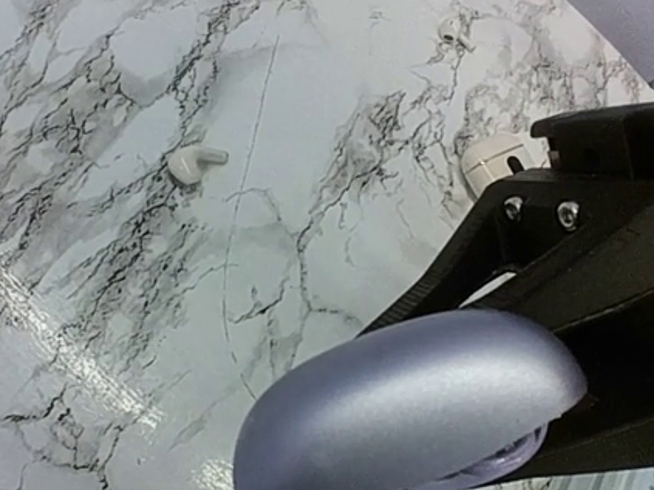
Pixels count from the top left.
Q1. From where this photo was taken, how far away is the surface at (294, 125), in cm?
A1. 28.2 cm

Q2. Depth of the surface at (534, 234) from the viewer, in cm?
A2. 12.9 cm

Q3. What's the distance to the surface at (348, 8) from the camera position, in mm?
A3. 335 mm

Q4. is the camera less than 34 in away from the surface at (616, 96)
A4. yes

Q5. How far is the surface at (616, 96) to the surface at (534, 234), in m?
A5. 0.408 m

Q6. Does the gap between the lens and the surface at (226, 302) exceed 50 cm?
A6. no

